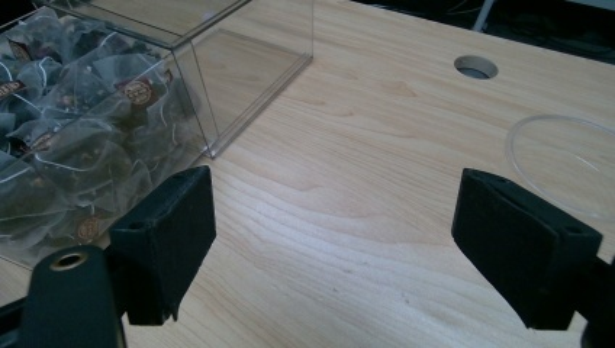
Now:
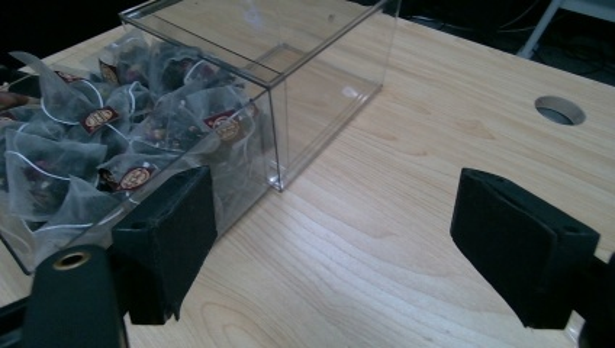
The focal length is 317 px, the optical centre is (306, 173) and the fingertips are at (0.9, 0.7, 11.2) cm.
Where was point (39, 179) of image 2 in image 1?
out of view
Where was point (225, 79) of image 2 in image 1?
[139, 49]
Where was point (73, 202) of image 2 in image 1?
out of view
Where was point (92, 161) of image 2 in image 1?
[1, 131]
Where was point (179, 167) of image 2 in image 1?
[87, 127]
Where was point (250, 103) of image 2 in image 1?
[166, 72]
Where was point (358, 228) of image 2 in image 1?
[286, 183]
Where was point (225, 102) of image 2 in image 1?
[136, 68]
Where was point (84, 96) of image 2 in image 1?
out of view
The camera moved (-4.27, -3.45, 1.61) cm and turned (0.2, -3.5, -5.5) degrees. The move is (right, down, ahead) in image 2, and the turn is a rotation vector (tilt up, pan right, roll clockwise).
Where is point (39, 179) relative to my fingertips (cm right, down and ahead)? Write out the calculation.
Match in image 1: out of view, so can't triangulate
Depth ~ 16.6 cm
Right of the camera ~ -14.2 cm
Down from the camera ~ 0.3 cm
Offset = (right, down, depth) - fingertips = (-14.2, 0.3, 16.6) - (0.9, 0.7, 11.2) = (-15.1, -0.4, 5.4) cm
Between the fingers? no
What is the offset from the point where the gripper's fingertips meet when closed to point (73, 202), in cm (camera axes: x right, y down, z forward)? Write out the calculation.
Match in image 1: out of view, so can't triangulate
Depth ~ 16.3 cm
Right of the camera ~ -12.2 cm
Down from the camera ~ 1.5 cm
Offset = (right, down, depth) - fingertips = (-12.2, 1.5, 16.3) - (0.9, 0.7, 11.2) = (-13.1, 0.8, 5.1) cm
Between the fingers? no
